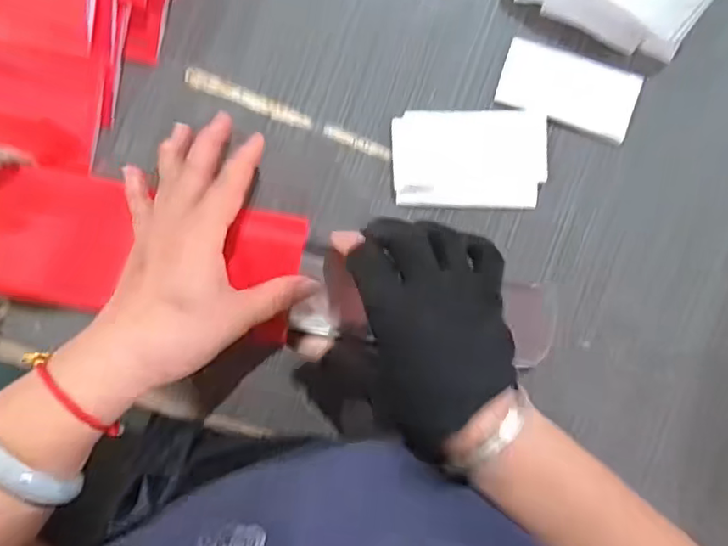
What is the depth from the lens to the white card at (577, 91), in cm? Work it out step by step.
Edges: (501, 68), (633, 112)
Real span across the view ≈ 9.4 cm
Apparent span = √((633 − 501)² + (112 − 68)²) = 139 px
Focal length ≈ 580 px
Distance from the camera = focal length × real span ÷ apparent span = 580 × 9.4 ÷ 139 = 39.2 cm
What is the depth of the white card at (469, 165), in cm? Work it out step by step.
Edges: (391, 159), (547, 159)
Real span across the view ≈ 10.5 cm
Apparent span = 547 − 391 = 156 px
Distance from the camera = focal length × real span ÷ apparent span = 580 × 10.5 ÷ 156 = 39.0 cm
